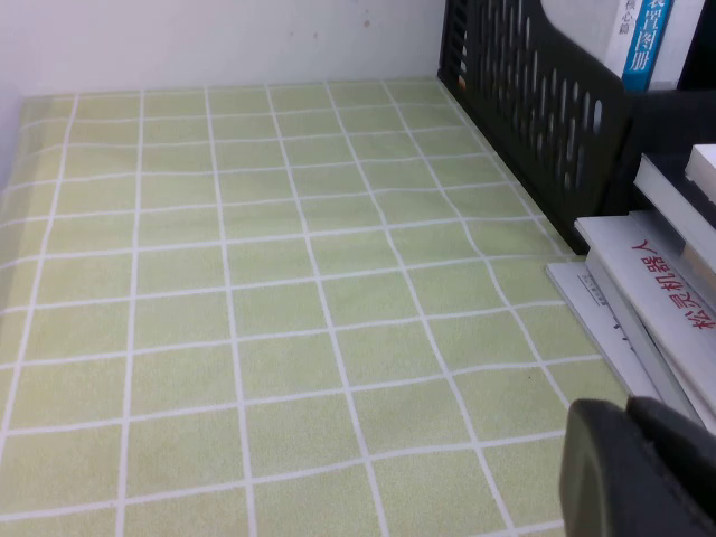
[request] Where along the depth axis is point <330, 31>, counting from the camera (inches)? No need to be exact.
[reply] 22 inches
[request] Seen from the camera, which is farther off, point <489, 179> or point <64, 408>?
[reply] point <489, 179>
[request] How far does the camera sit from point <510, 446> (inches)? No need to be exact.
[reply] 12 inches
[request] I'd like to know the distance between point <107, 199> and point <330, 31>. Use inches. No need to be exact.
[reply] 10 inches
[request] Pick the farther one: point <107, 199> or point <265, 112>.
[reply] point <265, 112>
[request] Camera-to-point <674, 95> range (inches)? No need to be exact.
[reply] 14 inches
